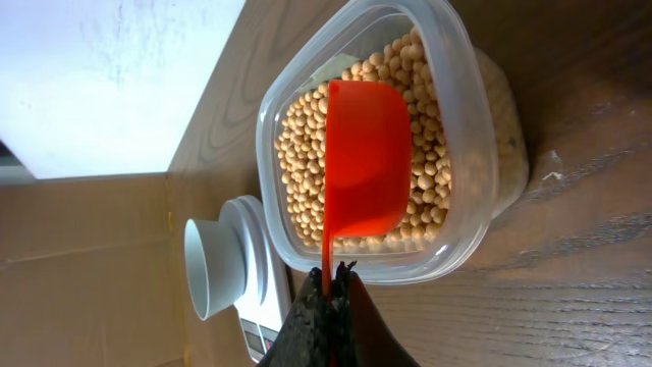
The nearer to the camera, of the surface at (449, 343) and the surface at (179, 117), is the surface at (449, 343).
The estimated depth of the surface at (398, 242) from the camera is 15.8cm.
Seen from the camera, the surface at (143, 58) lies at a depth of 50.4cm.
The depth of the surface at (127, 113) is 67.4cm.
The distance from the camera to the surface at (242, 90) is 45.3cm.
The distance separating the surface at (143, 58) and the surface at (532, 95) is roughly 53.6cm.
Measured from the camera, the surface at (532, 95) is 14.8cm away.
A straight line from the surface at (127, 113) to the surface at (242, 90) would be 36.5cm long.
